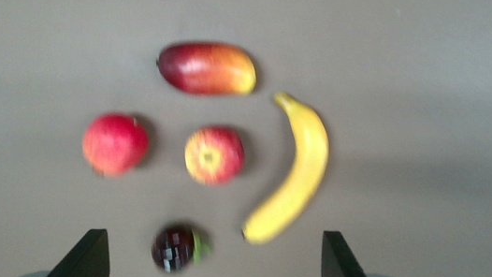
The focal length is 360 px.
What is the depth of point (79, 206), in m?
0.528
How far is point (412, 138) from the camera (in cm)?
44.0
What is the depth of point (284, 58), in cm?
45.9
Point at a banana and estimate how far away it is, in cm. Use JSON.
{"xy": [285, 204], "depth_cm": 43.7}
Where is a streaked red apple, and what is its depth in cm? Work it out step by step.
Pixel: (115, 140)
Endpoints: (89, 161), (140, 123)
Apparent size = √((140 − 89)² + (161 − 123)²) = 64 px
Real size ≈ 7.8 cm
Depth = focal length × real size / apparent size = 360 × 7.8 / 64 = 43.9 cm
